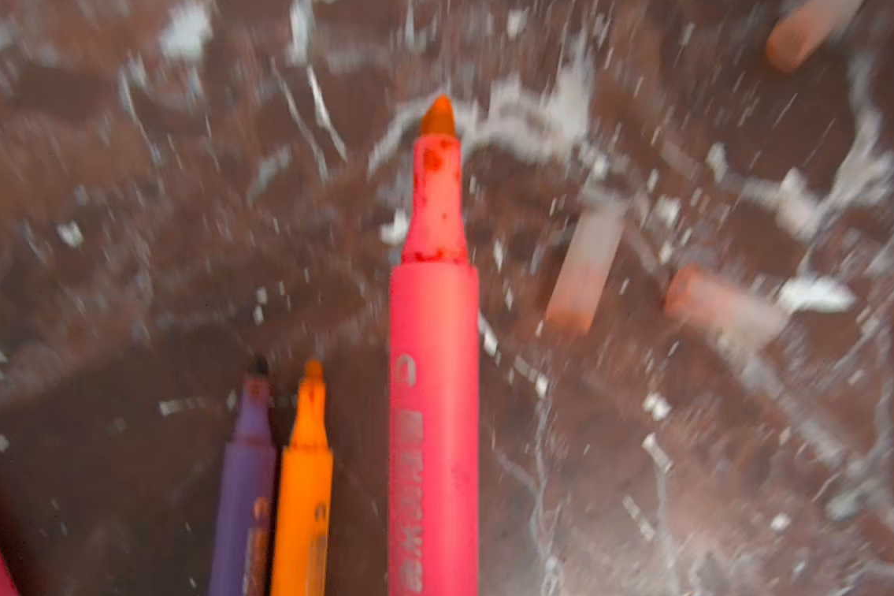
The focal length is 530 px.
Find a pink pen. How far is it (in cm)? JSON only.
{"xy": [433, 424], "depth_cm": 8.2}
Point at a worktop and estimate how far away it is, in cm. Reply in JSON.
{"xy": [10, 136], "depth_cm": 17.6}
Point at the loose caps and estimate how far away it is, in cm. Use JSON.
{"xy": [583, 276], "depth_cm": 17.9}
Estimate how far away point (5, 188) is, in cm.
17.4
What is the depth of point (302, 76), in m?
0.189
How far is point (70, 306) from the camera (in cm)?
17.0
